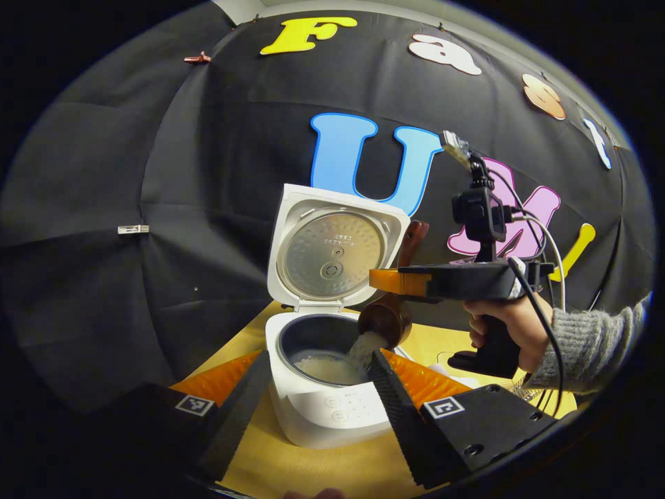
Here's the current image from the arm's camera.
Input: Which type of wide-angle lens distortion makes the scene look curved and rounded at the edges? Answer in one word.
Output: Fisheye
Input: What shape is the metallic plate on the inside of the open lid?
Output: Round, like a disc
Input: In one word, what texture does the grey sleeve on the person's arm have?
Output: Knitted
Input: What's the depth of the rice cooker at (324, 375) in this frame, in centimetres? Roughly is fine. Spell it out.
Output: Thirty-seven centimetres.
